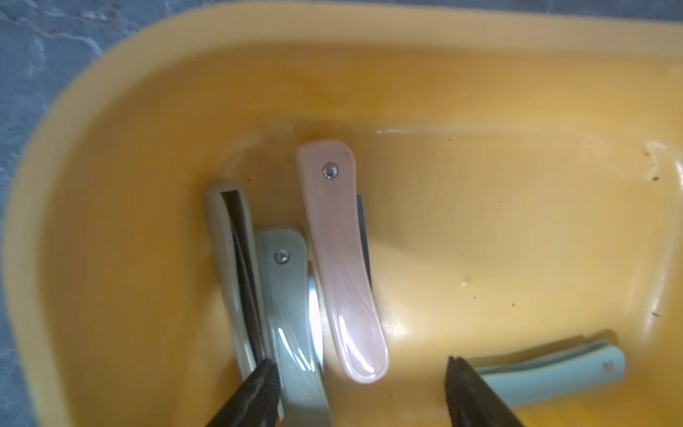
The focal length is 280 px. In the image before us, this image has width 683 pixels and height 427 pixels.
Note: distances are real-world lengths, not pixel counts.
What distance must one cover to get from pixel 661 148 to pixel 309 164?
160mm

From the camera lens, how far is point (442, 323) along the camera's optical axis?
0.133m

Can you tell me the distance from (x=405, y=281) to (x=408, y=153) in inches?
2.09

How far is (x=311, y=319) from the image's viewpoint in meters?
0.120

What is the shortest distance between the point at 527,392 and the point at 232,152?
0.176m

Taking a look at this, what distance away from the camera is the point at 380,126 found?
0.360ft

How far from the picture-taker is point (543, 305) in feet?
0.447

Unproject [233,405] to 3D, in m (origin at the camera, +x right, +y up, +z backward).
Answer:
(-0.027, -0.046, -0.075)

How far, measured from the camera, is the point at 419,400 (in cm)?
14.2

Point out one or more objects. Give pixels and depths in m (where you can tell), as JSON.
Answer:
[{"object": "pink fruit knife", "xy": [339, 269], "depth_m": 0.113}, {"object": "green knife", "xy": [292, 326], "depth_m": 0.119}, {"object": "storage box", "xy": [485, 85]}]

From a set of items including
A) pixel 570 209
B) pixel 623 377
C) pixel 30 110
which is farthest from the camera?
pixel 623 377

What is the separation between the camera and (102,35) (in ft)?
0.329

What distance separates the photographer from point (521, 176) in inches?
4.67

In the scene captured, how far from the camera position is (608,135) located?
117 mm

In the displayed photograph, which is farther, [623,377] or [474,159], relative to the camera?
[623,377]

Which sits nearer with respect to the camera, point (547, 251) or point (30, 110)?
point (30, 110)

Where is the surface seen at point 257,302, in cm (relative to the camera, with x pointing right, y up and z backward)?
(-3.2, -3.3, -11.4)

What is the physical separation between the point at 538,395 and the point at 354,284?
11.8 centimetres
